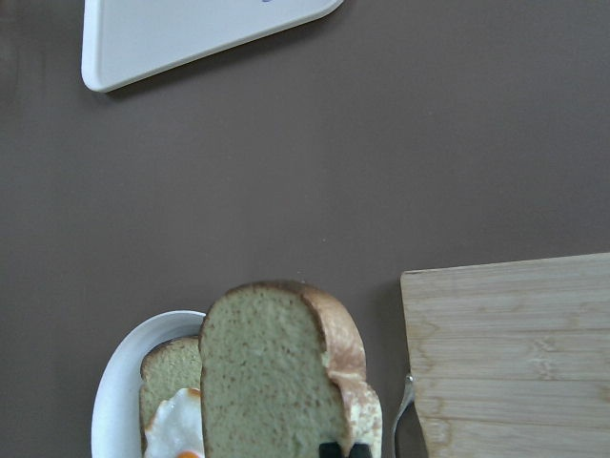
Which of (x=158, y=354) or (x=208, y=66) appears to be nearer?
(x=158, y=354)

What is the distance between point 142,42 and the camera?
0.43 meters

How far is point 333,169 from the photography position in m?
0.33

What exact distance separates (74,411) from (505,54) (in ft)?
1.57

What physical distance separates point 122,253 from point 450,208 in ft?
0.99

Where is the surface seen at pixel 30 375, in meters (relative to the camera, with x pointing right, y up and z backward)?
(-0.293, -0.157, -0.466)

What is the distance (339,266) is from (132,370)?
0.672 feet

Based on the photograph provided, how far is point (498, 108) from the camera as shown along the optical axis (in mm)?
278

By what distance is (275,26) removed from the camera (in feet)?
1.16

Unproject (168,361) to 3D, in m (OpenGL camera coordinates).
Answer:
(-0.105, -0.101, -0.335)

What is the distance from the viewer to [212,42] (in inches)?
15.30

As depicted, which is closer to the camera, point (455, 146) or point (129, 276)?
point (455, 146)

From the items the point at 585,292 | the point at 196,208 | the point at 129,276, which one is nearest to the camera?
the point at 585,292

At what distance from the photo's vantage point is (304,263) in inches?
12.95

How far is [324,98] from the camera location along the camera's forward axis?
0.34 m

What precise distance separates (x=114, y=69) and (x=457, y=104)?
34.5 centimetres

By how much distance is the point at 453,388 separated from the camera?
25.3 cm

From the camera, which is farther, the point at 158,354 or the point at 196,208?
the point at 196,208

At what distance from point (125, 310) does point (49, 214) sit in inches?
6.40

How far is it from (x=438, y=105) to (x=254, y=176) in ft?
0.49

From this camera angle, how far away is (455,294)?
0.861ft

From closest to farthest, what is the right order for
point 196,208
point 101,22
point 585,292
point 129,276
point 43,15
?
point 585,292
point 196,208
point 129,276
point 101,22
point 43,15

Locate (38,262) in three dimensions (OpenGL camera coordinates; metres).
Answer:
(-0.293, -0.039, -0.481)
